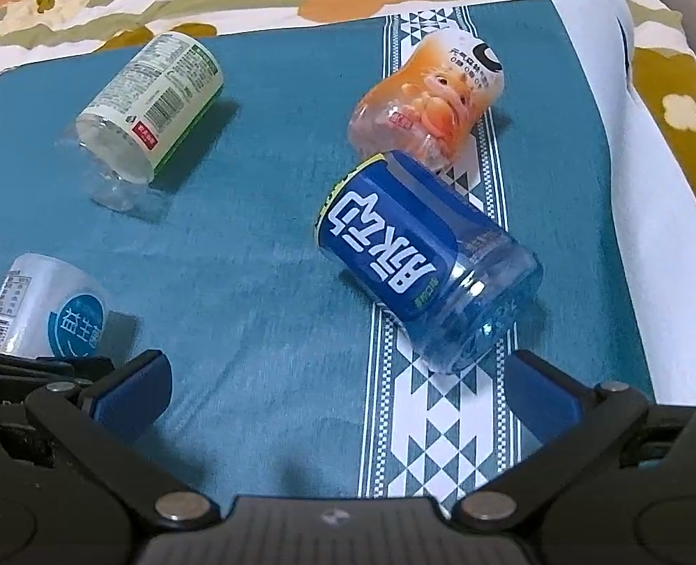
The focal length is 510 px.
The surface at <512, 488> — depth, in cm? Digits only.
6.4
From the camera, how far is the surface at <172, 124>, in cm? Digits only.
28.5
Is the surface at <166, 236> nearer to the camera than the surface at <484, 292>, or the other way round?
surface at <484, 292>
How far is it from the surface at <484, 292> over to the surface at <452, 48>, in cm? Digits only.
15.0
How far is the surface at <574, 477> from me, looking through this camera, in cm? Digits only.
6.4
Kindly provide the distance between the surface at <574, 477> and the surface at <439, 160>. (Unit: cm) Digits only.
20.4
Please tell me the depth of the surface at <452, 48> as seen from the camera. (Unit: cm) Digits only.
26.0
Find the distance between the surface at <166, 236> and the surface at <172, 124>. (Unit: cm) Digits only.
6.7
